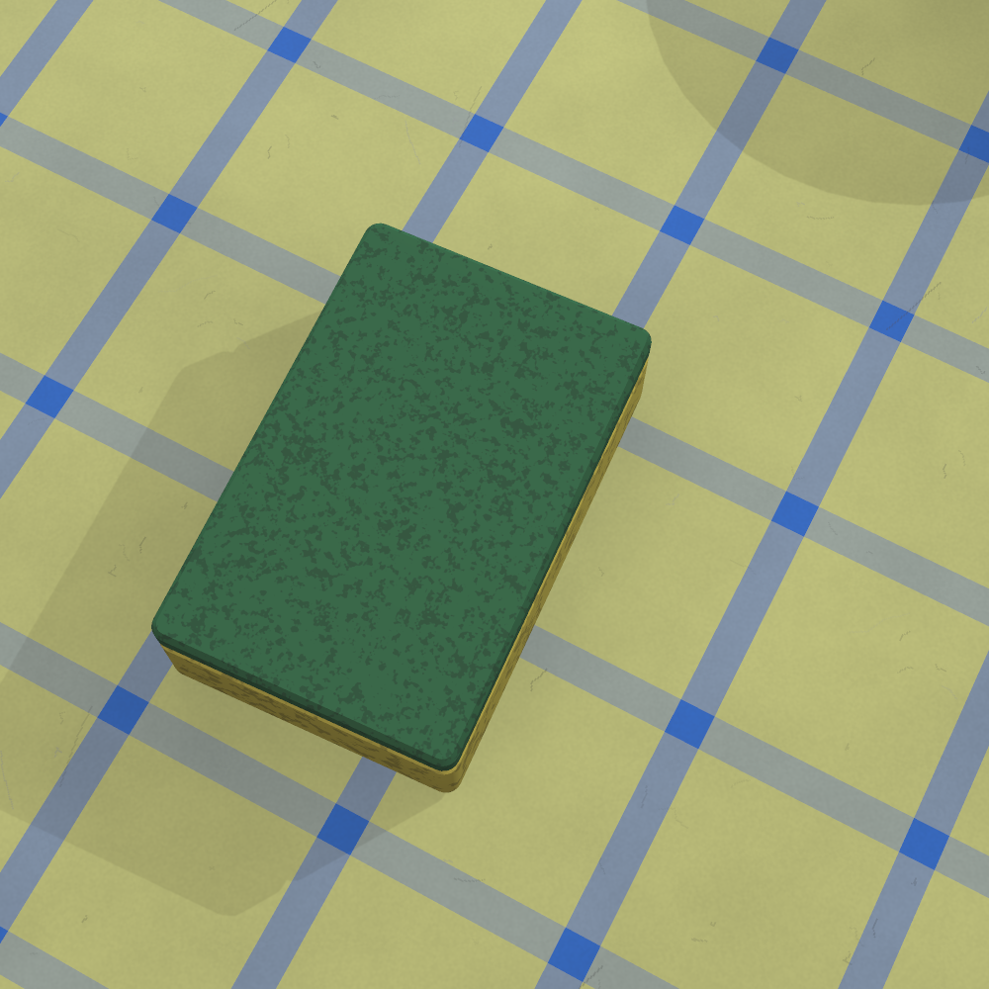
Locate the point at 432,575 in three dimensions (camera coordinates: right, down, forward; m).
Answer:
(-0.011, 0.014, 0.311)

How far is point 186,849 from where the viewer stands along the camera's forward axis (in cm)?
31.9

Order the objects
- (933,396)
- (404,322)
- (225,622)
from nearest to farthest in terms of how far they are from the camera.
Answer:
(225,622)
(404,322)
(933,396)

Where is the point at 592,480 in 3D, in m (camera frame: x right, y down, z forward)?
(0.018, -0.003, 0.326)

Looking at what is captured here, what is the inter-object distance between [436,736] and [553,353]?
7.6cm

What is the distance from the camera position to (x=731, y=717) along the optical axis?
0.328 m

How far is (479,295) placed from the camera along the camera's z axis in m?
0.330

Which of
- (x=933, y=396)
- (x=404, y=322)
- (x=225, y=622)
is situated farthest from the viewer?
(x=933, y=396)

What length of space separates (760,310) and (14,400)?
0.501ft

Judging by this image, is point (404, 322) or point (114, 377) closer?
point (404, 322)

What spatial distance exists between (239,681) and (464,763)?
0.043 metres

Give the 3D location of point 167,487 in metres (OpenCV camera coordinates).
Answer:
(-0.065, -0.001, 0.345)

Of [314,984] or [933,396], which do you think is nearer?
[314,984]

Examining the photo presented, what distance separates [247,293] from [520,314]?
6.4 cm

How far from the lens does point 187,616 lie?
1.010ft

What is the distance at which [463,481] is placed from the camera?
317 mm

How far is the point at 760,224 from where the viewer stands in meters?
0.366

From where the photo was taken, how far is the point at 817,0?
38.6 centimetres

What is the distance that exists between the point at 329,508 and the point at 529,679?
2.02 inches

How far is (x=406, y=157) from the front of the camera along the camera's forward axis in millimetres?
371

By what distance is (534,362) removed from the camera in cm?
32.5
